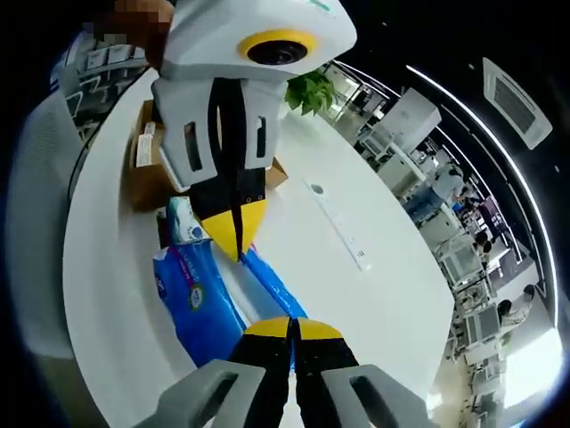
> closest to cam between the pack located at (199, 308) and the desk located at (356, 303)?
The pack is closer to the camera.
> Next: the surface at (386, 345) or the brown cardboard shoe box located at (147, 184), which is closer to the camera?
It's the brown cardboard shoe box located at (147, 184).
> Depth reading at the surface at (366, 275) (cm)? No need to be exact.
Depth: 41 cm.
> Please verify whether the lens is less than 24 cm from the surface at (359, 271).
nope
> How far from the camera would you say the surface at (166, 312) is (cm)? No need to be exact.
Depth: 18 cm.
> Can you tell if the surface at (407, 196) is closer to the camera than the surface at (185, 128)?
nope
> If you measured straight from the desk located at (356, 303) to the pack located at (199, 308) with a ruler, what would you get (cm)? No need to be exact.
32 cm
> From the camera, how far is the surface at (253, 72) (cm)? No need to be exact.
It's roughly 7 cm from the lens.
